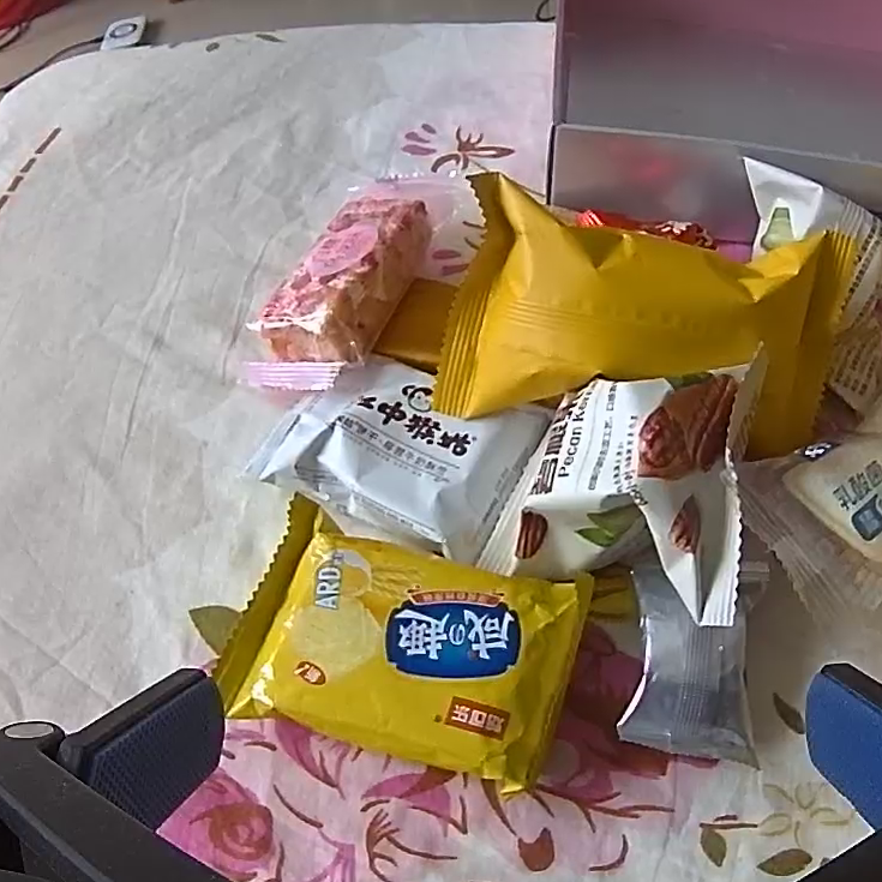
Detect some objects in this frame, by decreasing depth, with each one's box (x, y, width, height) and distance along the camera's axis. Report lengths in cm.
1. yellow snack packet: [373, 278, 84, 95]; 30.3 cm
2. white snack packet: [247, 356, 301, 208]; 26.4 cm
3. yellow snack packet: [433, 174, 415, 283]; 24.4 cm
4. white snack packet: [479, 360, 283, 265]; 22.1 cm
5. yellow snack packet: [216, 499, 377, 294]; 22.1 cm
6. white snack packet: [617, 557, 152, 209]; 22.0 cm

